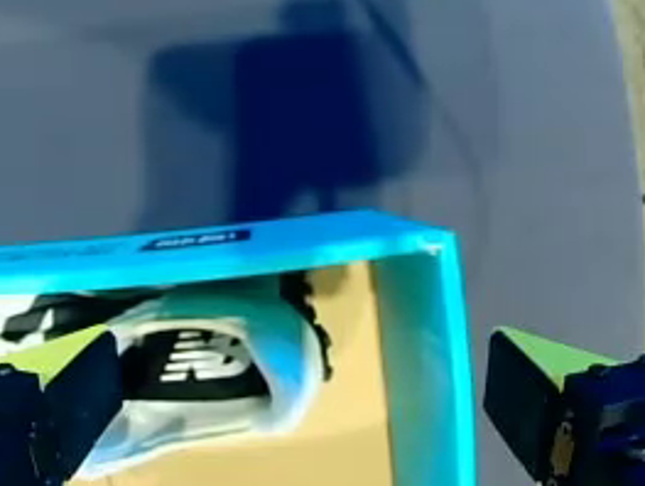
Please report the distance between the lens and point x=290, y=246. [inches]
It's about 8.3 in away.
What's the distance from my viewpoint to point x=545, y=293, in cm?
That's 37.3 cm.
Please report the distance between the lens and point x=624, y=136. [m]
I'd estimate 0.368 m.
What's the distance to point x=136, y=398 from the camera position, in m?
It's roughly 0.268 m from the lens.
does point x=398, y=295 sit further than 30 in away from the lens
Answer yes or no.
No.
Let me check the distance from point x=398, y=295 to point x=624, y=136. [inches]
~9.6 in
